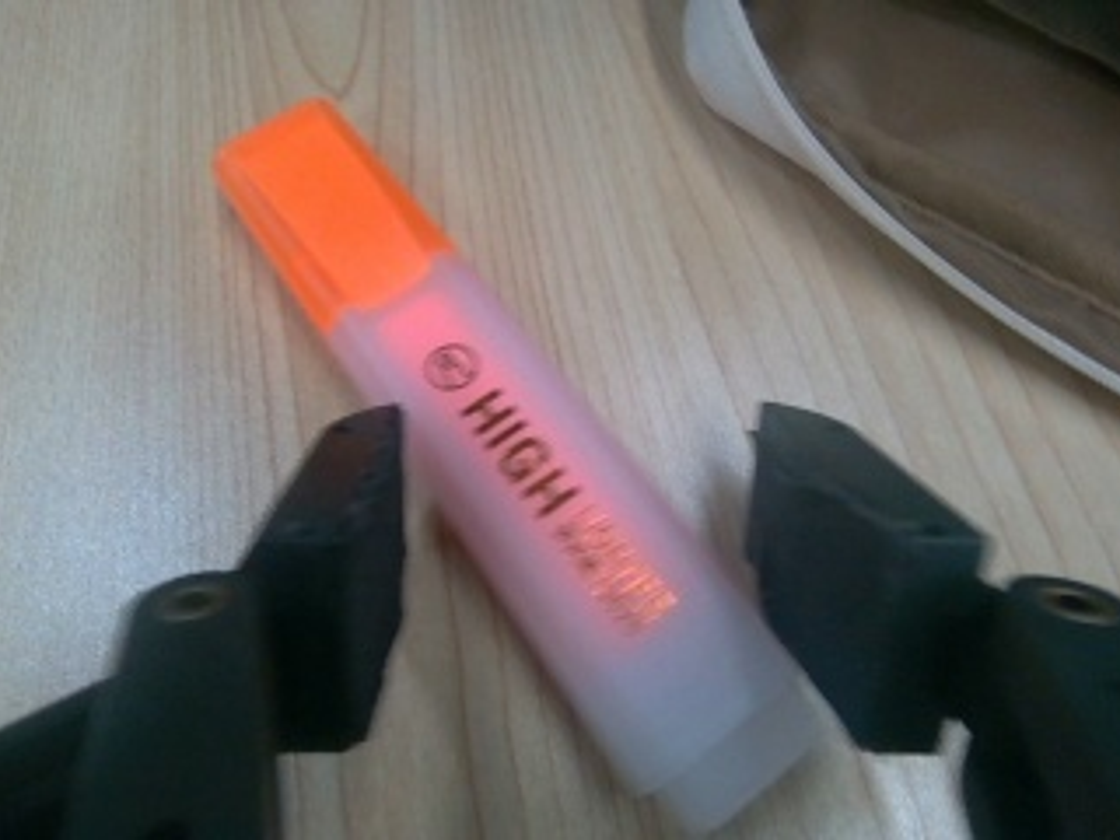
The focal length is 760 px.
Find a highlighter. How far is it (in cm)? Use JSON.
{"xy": [666, 663], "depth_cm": 9.3}
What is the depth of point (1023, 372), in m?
0.117
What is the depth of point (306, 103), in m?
0.129
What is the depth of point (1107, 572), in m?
0.105
